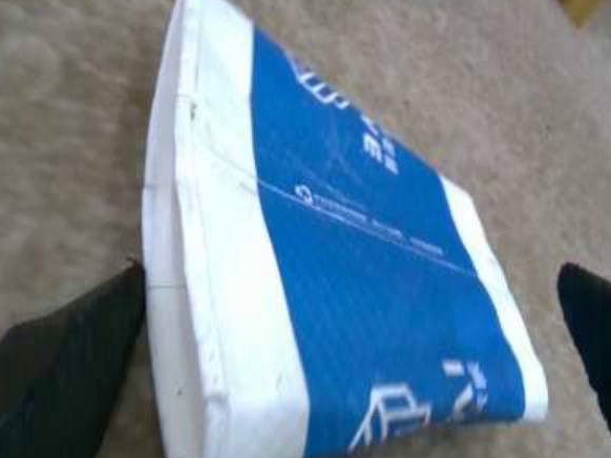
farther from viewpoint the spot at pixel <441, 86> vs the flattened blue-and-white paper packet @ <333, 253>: the spot at pixel <441, 86>
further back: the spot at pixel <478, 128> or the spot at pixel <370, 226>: the spot at pixel <478, 128>
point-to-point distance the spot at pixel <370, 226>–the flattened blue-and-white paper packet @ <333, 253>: 0.019m
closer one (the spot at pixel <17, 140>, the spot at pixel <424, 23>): the spot at pixel <17, 140>
